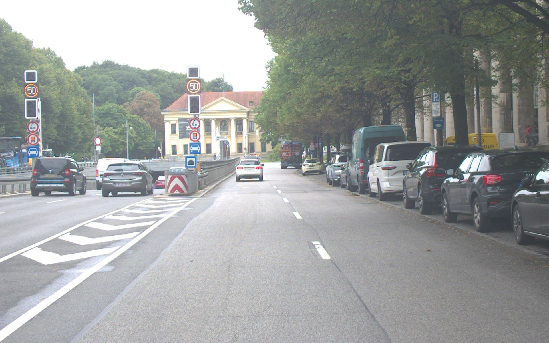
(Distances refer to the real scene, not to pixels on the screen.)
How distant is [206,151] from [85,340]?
4072cm

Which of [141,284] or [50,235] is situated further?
[50,235]

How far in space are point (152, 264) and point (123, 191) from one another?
985 inches

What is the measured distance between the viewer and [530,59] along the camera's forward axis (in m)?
28.2

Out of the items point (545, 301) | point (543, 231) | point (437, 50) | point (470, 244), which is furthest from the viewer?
point (437, 50)

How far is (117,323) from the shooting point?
899 cm

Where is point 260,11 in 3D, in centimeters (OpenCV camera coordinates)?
(-25, -340, 2133)

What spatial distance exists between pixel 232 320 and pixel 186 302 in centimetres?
120

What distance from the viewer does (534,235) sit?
1511 cm

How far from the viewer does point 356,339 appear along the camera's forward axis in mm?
8207

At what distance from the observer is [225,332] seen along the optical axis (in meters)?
8.47

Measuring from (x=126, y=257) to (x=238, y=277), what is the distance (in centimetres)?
321

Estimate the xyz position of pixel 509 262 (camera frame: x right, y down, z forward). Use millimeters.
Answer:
(3415, 1347, 14109)

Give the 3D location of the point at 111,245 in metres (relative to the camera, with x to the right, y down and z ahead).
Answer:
(-2.82, 1.34, 17.10)

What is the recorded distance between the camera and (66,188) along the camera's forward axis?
39686mm

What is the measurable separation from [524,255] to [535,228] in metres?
0.48

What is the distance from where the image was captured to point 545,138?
189ft

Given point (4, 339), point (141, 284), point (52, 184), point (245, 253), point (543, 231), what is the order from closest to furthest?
point (4, 339), point (141, 284), point (543, 231), point (245, 253), point (52, 184)

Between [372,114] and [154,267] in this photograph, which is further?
[372,114]

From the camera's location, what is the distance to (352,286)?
11273 millimetres

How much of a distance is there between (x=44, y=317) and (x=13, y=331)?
2.18 ft

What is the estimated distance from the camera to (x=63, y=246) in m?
17.0
